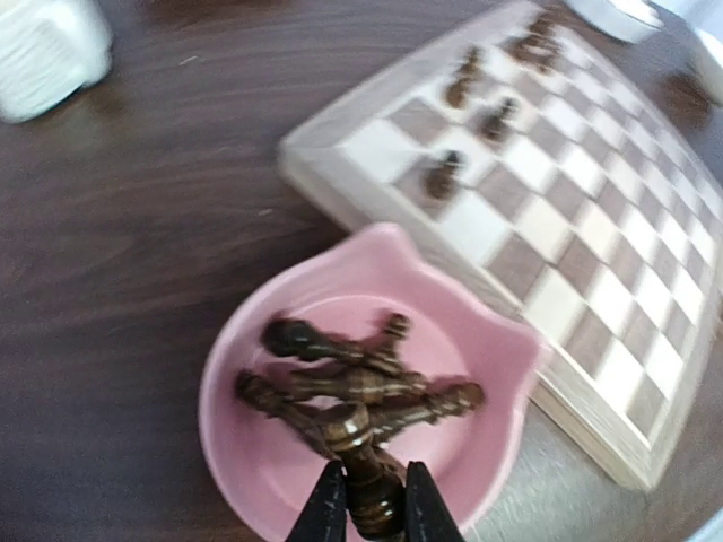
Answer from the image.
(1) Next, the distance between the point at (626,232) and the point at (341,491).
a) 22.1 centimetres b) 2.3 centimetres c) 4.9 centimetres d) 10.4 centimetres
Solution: a
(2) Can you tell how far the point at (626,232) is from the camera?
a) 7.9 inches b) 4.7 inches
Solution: a
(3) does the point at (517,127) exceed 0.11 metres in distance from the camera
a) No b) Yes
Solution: b
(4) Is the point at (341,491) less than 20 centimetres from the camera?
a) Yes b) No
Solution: a
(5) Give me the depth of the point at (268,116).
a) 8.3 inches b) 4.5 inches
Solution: a
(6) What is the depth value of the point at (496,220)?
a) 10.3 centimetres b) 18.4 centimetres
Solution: b
